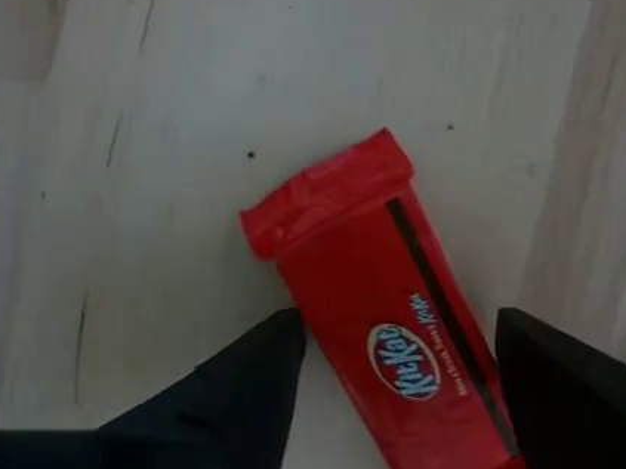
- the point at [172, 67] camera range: 0.102 metres
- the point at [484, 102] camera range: 0.108 metres
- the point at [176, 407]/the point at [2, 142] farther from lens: the point at [2, 142]
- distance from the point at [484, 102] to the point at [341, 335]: 0.062 metres
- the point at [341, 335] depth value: 0.101 metres
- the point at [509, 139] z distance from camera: 0.110 metres
